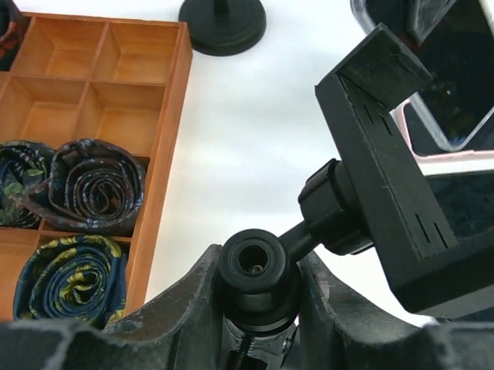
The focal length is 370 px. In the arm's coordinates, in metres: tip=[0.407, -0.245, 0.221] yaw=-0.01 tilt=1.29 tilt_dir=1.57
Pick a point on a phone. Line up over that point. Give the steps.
Phone: pixel (460, 53)
Going straight down, the gripper lands at: (271, 316)
Error right in the image ≈ 0.137 m
Error up in the image ≈ 0.158 m
Image right, in the arm's axes = (cos(yaw), sin(yaw)) = (cos(-0.01), sin(-0.01)) = (1.000, -0.010)
Image up, in the arm's axes = (-sin(yaw), cos(yaw)) = (0.010, 1.000)
Move = error right * image right + error up * image up = 0.137 * (1.000, -0.010) + 0.158 * (0.010, 1.000) = (0.139, 0.157) m
New position = tip + move = (0.407, -0.245) + (0.139, 0.157) = (0.546, -0.088) m
Length of the move = sqrt(0.139^2 + 0.157^2) = 0.210 m
Lined up to begin with (within 0.02 m)? 0.210 >= 0.02, so no
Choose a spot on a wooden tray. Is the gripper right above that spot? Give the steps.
Wooden tray: pixel (95, 81)
Going straight down, the gripper lands at: (271, 316)
Error right in the image ≈ -0.179 m
Error up in the image ≈ 0.232 m
Image right, in the arm's axes = (cos(yaw), sin(yaw)) = (cos(-0.01), sin(-0.01)) = (1.000, -0.010)
Image up, in the arm's axes = (-sin(yaw), cos(yaw)) = (0.010, 1.000)
Move = error right * image right + error up * image up = -0.179 * (1.000, -0.010) + 0.232 * (0.010, 1.000) = (-0.177, 0.234) m
New position = tip + move = (0.407, -0.245) + (-0.177, 0.234) = (0.230, -0.011) m
Length of the move = sqrt((-0.177)^2 + 0.234^2) = 0.293 m
Lined up (within 0.02 m)? 0.293 >= 0.02, so no
